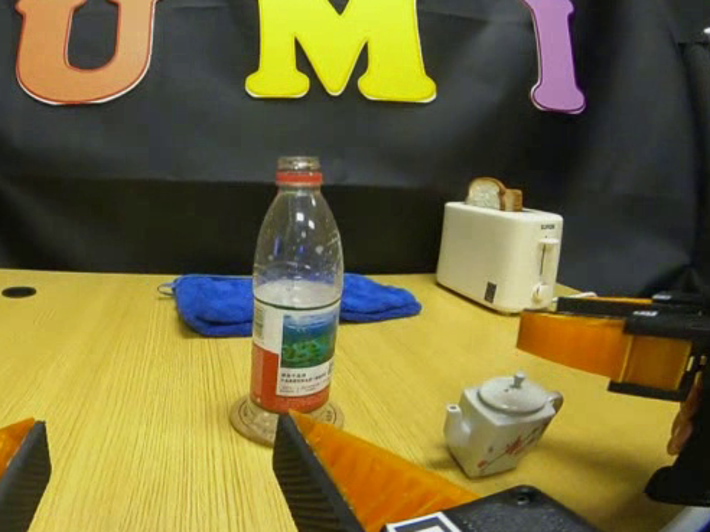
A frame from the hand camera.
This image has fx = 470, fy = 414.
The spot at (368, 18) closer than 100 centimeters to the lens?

yep

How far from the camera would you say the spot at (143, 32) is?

61.1 centimeters

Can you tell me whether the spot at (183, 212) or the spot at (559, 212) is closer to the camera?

the spot at (183, 212)

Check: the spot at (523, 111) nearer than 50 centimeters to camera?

nope

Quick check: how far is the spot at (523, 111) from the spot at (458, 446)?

73.1 centimeters

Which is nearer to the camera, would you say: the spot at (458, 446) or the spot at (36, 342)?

the spot at (458, 446)

